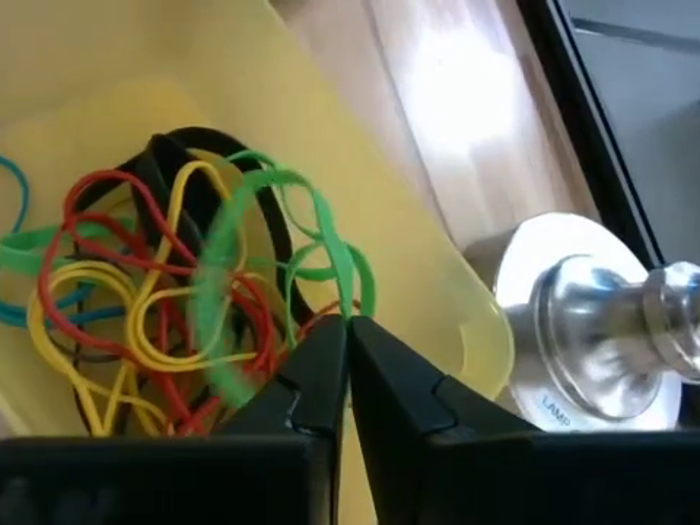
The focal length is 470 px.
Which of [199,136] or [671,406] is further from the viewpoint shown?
[671,406]

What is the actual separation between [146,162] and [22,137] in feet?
0.178

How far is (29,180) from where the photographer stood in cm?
16.1

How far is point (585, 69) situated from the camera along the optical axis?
32.9cm

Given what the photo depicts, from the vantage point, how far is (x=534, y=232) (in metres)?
0.236

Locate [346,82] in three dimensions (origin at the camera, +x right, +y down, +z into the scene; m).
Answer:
(-0.002, -0.095, 0.251)

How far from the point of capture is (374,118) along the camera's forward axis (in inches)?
9.95

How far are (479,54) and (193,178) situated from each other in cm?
22.8

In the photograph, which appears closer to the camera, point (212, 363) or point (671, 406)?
point (212, 363)

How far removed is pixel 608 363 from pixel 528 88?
0.198m

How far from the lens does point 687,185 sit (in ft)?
7.145

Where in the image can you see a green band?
[210,277]

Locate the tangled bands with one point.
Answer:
(145,315)

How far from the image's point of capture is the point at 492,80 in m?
0.311

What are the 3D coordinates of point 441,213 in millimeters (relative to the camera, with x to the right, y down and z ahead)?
(48, -26, 257)

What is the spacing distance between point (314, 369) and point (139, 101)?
6.36 inches

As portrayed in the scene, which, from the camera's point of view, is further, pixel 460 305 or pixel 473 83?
pixel 473 83

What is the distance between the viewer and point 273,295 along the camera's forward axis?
0.563 ft

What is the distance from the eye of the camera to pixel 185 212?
156mm
